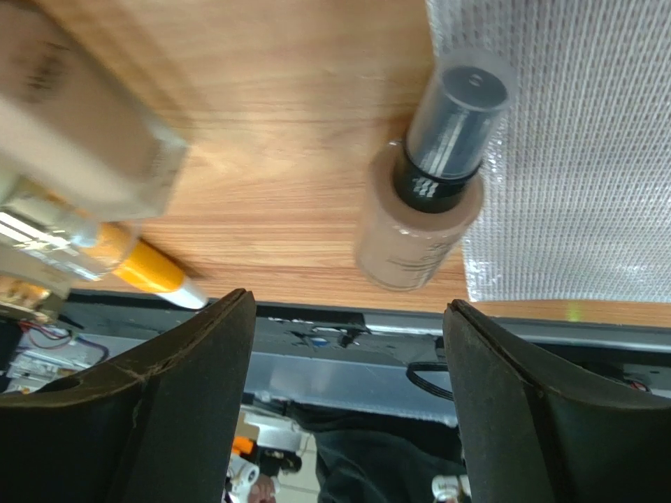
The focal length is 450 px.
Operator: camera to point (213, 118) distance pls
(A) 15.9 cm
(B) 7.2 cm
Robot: (A)
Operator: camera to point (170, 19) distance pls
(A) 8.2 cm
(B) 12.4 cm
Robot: (B)
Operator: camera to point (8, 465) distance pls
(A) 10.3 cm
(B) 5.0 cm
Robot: (B)
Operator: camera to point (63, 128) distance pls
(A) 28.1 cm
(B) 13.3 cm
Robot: (B)
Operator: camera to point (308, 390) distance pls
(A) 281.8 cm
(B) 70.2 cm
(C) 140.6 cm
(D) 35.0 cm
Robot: (B)
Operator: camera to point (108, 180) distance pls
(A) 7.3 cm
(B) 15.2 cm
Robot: (B)
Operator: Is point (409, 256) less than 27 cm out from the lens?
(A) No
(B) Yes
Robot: (B)
